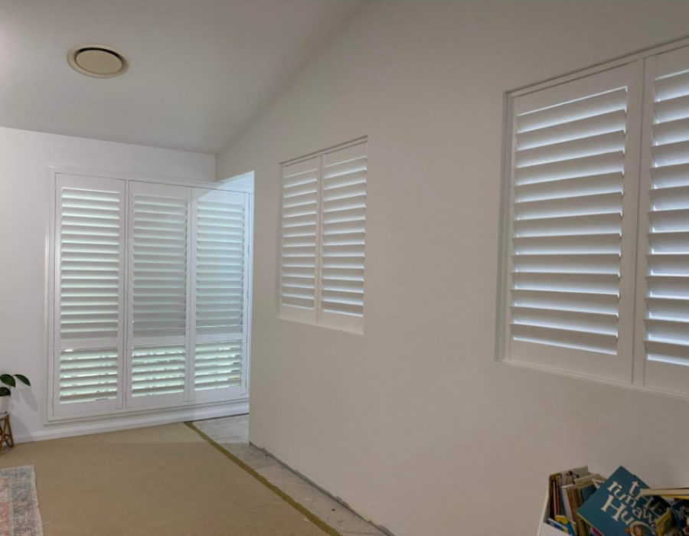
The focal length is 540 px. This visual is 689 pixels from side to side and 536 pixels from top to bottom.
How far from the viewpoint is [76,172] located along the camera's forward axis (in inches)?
154

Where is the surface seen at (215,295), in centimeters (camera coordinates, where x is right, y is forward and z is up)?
(-108, 451, -23)

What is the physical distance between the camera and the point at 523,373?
1.98 m

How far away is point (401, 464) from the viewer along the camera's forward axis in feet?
8.24

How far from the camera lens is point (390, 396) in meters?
2.59

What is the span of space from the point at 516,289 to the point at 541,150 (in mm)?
518

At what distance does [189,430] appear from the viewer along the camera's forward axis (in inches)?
164

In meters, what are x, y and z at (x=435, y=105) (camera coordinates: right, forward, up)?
(0.40, 2.38, 0.72)

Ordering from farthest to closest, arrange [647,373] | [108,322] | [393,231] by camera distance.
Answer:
[108,322] → [393,231] → [647,373]

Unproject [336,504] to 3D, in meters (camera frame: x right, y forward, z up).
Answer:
(-0.04, 2.93, -1.28)

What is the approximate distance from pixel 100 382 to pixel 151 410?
1.52ft

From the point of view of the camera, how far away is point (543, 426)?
74.8 inches

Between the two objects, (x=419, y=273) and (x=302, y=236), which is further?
(x=302, y=236)

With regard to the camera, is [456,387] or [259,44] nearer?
[456,387]

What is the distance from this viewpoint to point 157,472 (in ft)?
10.9

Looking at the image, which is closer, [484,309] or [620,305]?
[620,305]

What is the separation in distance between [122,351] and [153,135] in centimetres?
165

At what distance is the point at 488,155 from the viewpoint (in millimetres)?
2123

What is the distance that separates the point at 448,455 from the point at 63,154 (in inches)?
133

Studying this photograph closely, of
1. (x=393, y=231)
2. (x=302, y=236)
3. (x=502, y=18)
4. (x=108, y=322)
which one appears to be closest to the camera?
(x=502, y=18)

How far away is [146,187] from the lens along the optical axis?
13.7ft

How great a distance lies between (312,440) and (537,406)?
64.2 inches

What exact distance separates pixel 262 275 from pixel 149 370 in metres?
1.30
